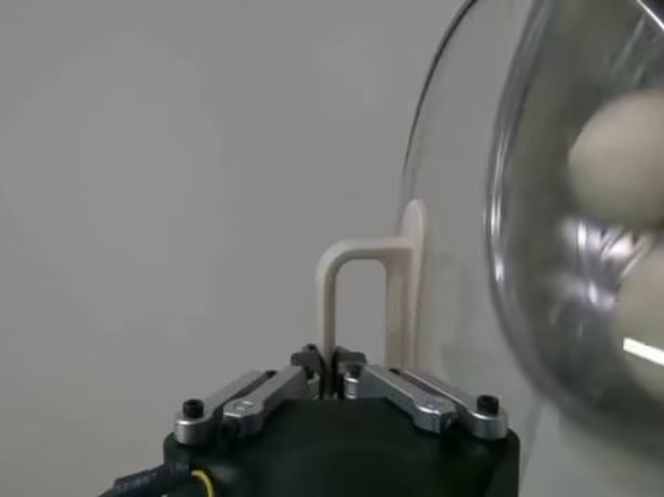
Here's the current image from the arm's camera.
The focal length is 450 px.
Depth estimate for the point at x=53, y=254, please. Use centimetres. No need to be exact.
Close to 53cm.
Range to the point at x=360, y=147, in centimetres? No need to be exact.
I'd estimate 52cm.
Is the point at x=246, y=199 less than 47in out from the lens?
yep
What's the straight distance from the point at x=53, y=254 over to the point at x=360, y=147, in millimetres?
Around 399mm.
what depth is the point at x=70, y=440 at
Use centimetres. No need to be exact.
It's about 58cm away.
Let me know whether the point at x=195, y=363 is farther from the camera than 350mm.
yep
